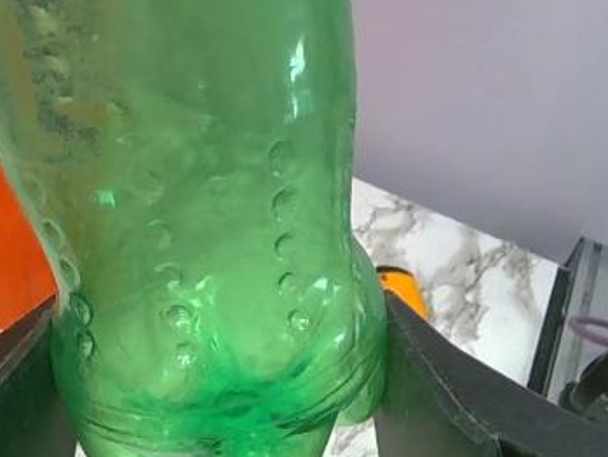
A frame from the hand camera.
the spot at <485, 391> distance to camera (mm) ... 92
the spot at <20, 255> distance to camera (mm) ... 471
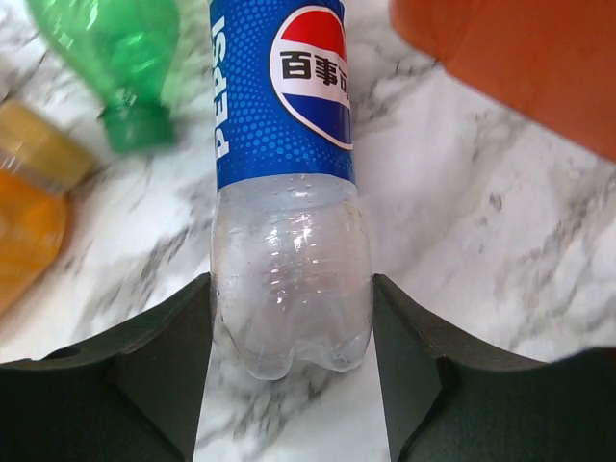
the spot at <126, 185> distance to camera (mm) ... 193
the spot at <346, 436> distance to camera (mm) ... 180
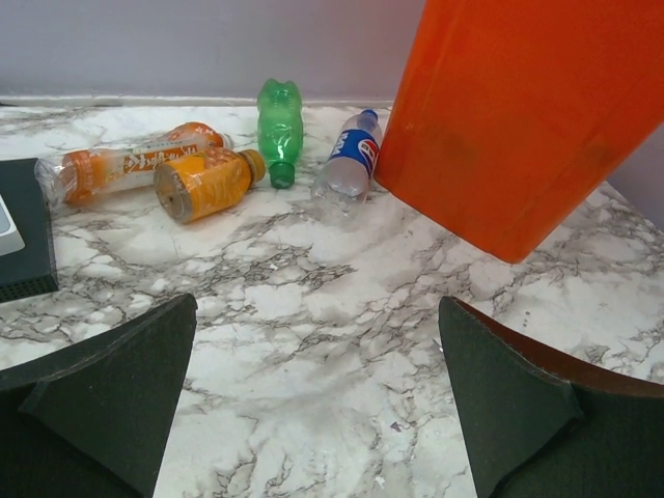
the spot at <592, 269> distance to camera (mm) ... 555
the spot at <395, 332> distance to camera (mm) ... 414
